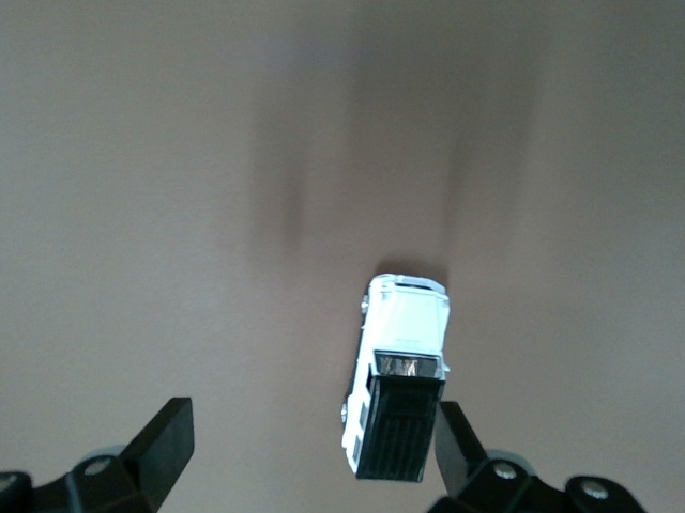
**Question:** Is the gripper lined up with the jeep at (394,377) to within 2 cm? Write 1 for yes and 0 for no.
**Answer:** 0

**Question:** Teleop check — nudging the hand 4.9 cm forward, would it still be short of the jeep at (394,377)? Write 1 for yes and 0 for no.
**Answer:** 1

